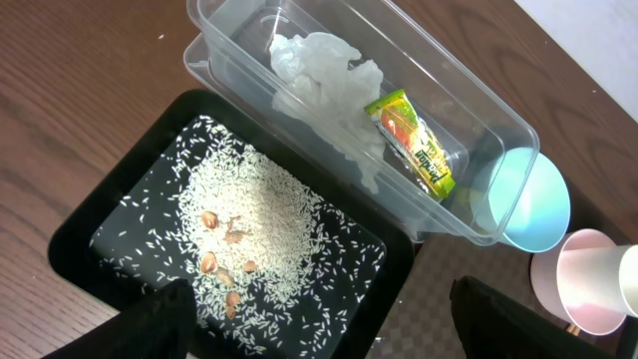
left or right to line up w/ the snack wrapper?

The answer is right.

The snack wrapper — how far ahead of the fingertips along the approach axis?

It's 27.6 cm.

